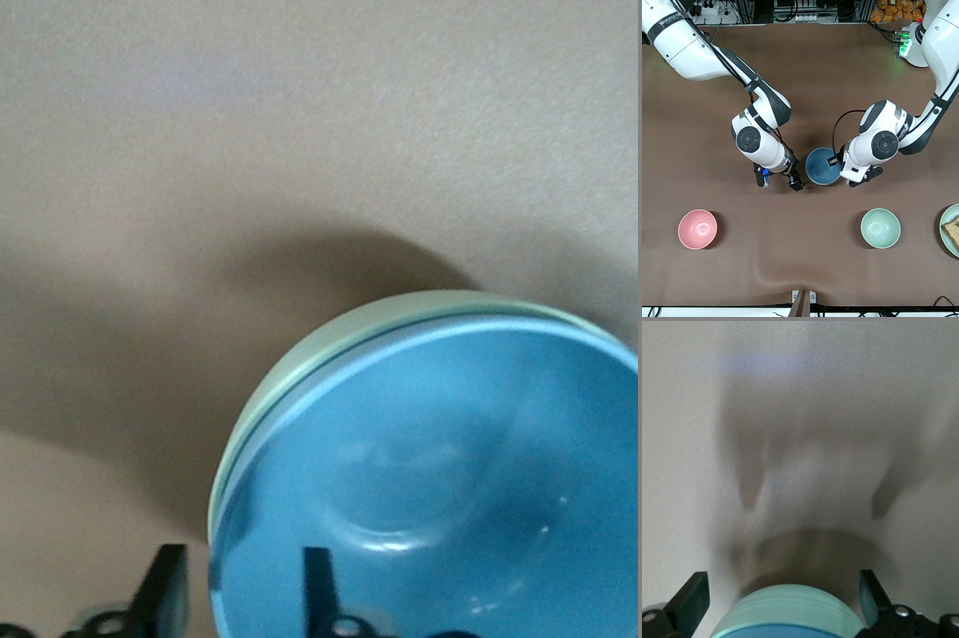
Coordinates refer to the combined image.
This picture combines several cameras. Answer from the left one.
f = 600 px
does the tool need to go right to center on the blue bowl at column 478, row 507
yes
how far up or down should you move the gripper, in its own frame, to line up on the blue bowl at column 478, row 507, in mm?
up by 14 millimetres
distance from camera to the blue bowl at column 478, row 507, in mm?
approximately 204 millimetres
